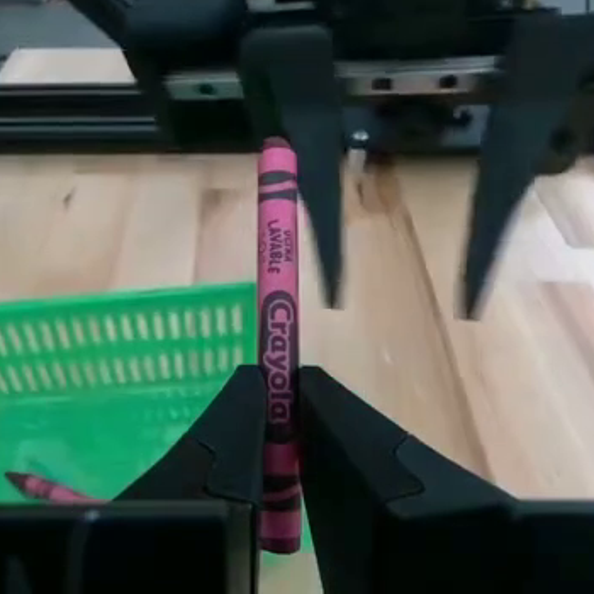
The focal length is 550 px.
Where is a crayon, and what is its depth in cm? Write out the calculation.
Location: (279, 279)
Opposite edges: (277, 138), (281, 552)
Apparent size = √((281 - 277)² + (552 - 138)²) = 414 px
Physical size ≈ 8.0 cm
Distance = focal length · physical size / apparent size = 550 · 8.0 / 414 = 10.6 cm
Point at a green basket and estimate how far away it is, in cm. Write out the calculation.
Location: (56, 387)
Opposite edges: (47, 300), (62, 481)
Apparent size = √((62 - 47)² + (481 - 300)²) = 182 px
Physical size ≈ 7.8 cm
Distance = focal length · physical size / apparent size = 550 · 7.8 / 182 = 23.6 cm
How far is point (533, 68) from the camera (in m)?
0.149
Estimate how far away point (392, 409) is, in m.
0.261
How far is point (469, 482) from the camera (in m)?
0.063
